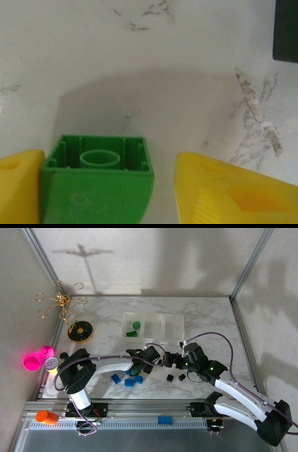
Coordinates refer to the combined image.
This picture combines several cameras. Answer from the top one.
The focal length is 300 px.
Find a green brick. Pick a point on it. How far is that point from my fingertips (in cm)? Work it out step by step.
Where the fingertips would meet: pixel (111, 166), depth ≈ 9.5 cm
Green brick: pixel (94, 200), depth ≈ 8.0 cm
Ahead = object depth - fingertip depth = 8.0 - 9.5 = -1.5 cm
Right of the fingertips ≈ -0.5 cm
Down from the fingertips ≈ 0.5 cm
Distance = sqrt(ahead^2 + right^2 + down^2) = sqrt((-1.5)^2 + (-0.5)^2 + 0.5^2) = 1.7 cm
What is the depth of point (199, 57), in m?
0.107
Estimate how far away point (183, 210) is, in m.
0.085
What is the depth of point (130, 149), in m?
0.105
